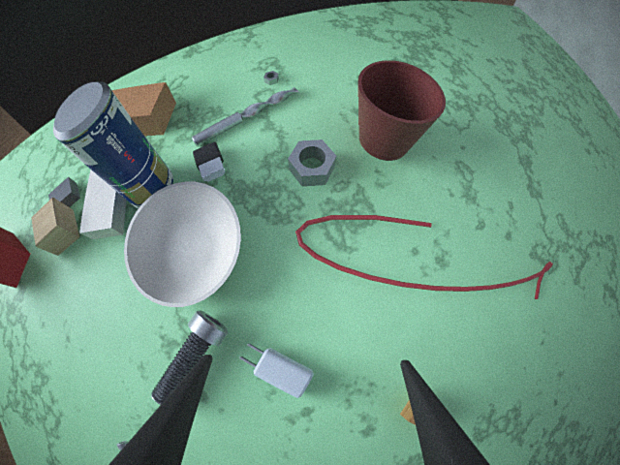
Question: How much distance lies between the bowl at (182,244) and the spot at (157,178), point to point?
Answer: Close to 6.5 cm.

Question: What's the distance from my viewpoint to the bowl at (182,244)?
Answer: I'd estimate 25.1 cm.

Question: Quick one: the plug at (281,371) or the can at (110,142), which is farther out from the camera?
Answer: My answer is the plug.

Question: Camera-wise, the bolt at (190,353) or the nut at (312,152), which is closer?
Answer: The bolt is the nearer one.

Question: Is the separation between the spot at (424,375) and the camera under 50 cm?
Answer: Yes

